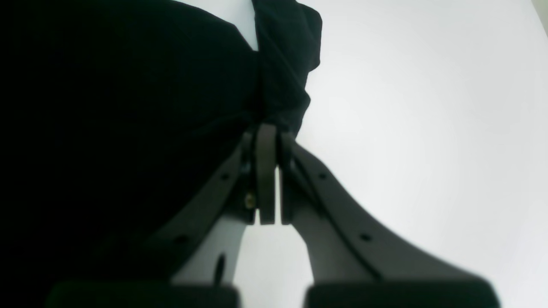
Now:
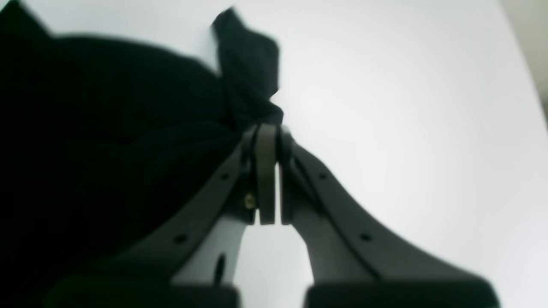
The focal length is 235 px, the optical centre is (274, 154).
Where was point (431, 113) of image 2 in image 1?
[475, 99]
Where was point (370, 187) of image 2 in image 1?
[406, 171]
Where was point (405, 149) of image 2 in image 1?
[445, 135]
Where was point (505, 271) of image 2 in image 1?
[541, 269]
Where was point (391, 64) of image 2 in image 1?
[436, 44]
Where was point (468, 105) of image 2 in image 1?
[514, 94]
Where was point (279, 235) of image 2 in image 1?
hidden
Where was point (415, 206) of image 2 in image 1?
[453, 195]
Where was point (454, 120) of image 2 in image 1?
[498, 108]
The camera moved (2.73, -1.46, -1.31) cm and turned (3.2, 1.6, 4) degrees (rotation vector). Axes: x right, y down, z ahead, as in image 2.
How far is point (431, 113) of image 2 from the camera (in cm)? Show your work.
Same point in image 1: (475, 99)
Lens distortion: small
Without the rotation = (475, 99) rotated by (-3.2, -1.6, -4) degrees = (458, 101)
Disparity in x = 458 - 431 = 27 px
Pixels from centre = 458 - 274 = 184 px
Depth = (focal length * move right - pixels from centre * move ahead) / disparity = (235 * 2.73 - 184 * (-1.31)) / 27 = (641.55 - (-241.04)) / 27 = 882.59 / 27 = 32.7 cm
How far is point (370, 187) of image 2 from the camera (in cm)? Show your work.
Same point in image 1: (406, 171)
Lens distortion: small
Without the rotation = (406, 171) rotated by (-3.2, -1.6, -4) degrees = (399, 175)
Disparity in x = 399 - 370 = 29 px
Pixels from centre = 399 - 274 = 125 px
Depth = (focal length * move right - pixels from centre * move ahead) / disparity = (235 * 2.73 - 125 * (-1.31)) / 29 = (641.55 - (-163.75)) / 29 = 805.3 / 29 = 27.8 cm
